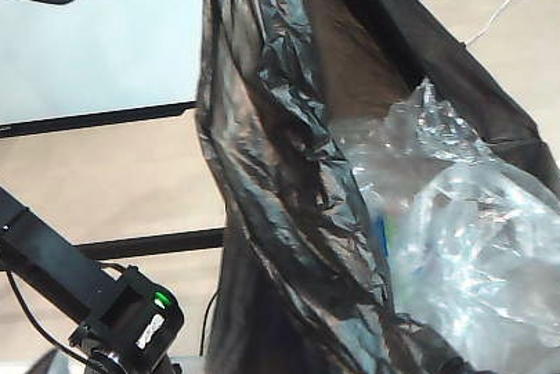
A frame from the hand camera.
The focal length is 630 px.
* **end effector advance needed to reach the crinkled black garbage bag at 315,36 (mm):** 201
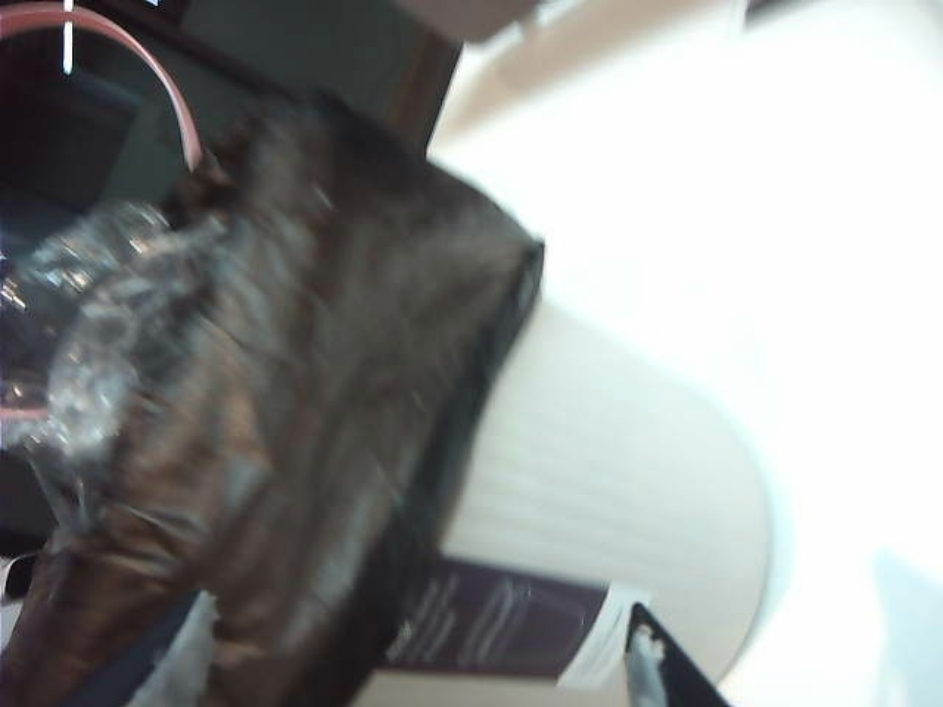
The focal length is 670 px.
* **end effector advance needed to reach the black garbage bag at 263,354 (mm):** 64
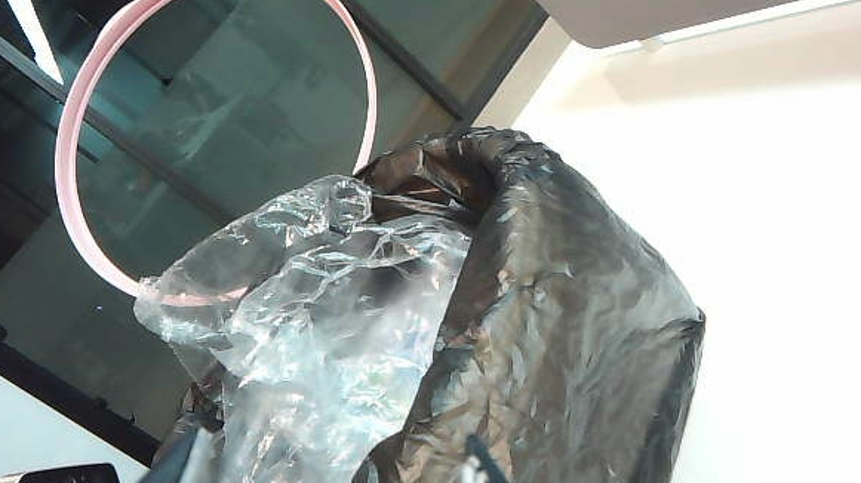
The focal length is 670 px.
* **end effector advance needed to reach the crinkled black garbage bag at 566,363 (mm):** 81
